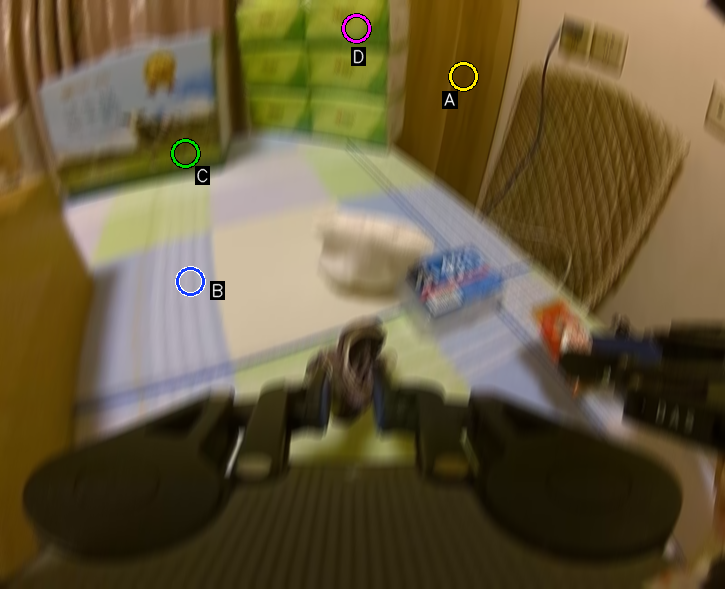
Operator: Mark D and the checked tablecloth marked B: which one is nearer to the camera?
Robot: The checked tablecloth marked B
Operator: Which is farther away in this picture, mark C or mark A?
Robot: Mark A
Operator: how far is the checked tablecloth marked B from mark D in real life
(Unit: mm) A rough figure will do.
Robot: 395 mm
